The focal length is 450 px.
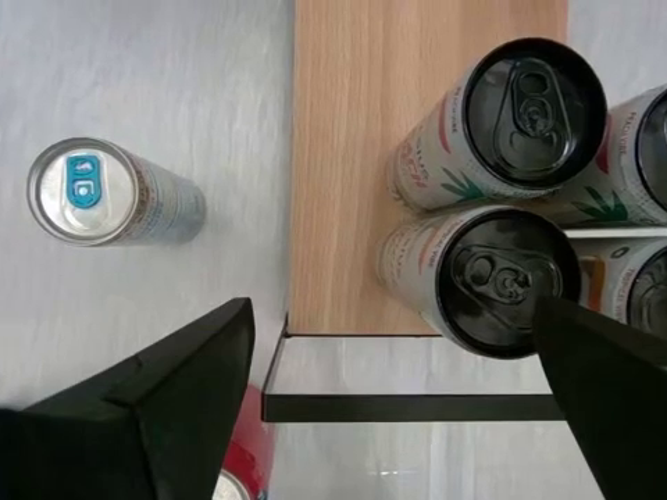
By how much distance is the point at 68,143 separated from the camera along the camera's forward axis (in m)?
0.216

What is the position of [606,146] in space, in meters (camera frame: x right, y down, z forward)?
(0.109, -0.041, 0.173)

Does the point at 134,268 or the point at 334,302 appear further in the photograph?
the point at 134,268

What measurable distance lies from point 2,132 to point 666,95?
415 mm

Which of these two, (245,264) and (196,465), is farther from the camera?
(245,264)

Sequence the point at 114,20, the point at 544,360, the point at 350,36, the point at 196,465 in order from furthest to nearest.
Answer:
1. the point at 114,20
2. the point at 350,36
3. the point at 544,360
4. the point at 196,465

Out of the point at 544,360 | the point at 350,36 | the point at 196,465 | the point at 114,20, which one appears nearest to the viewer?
the point at 196,465

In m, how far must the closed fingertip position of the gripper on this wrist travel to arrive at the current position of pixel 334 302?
0.204

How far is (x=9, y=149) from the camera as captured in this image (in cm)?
34.4

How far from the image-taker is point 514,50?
0.156m

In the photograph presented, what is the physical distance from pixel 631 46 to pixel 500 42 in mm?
142

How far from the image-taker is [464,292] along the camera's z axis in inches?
6.25

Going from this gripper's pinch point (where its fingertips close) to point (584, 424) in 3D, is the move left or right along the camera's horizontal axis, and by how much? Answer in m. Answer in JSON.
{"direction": "right", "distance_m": 0.035}

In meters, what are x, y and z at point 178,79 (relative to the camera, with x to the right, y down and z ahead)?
(-0.118, -0.130, 0.348)

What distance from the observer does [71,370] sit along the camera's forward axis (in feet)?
1.143

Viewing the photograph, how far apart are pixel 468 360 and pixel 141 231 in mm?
264

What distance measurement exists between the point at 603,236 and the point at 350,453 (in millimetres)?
251

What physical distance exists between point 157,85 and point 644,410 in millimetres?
365

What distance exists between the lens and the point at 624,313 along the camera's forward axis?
0.162 meters

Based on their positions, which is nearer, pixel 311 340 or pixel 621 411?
pixel 621 411

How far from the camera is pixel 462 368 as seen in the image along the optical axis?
14.25 inches

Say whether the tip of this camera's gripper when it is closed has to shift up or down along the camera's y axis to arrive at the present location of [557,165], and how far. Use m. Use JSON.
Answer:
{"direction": "up", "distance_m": 0.049}

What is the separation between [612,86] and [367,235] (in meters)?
0.250

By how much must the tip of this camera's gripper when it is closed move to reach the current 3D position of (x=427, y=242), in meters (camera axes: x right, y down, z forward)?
(0.022, -0.021, 0.069)

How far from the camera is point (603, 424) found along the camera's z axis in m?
0.082

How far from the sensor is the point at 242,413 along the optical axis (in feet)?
0.974

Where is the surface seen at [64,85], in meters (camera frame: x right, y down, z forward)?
(-0.202, -0.124, 0.344)
